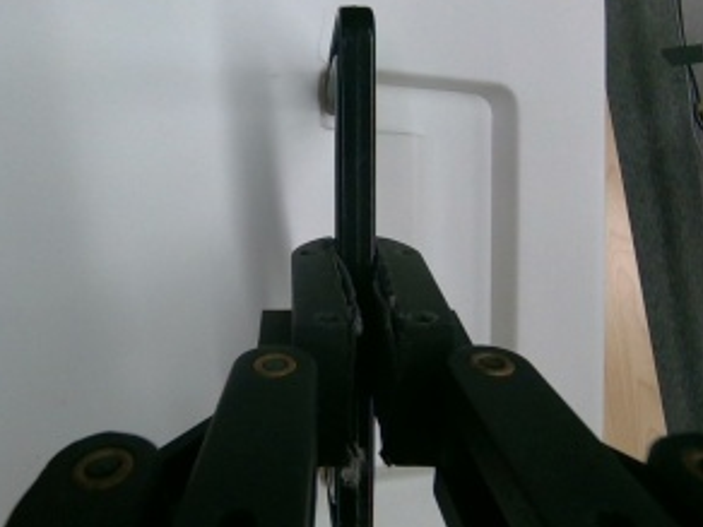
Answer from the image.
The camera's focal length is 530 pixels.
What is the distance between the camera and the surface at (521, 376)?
About 72 mm
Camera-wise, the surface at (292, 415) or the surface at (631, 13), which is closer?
The surface at (292, 415)
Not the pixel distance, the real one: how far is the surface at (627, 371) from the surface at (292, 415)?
About 438 mm
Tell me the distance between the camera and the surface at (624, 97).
About 1286 mm
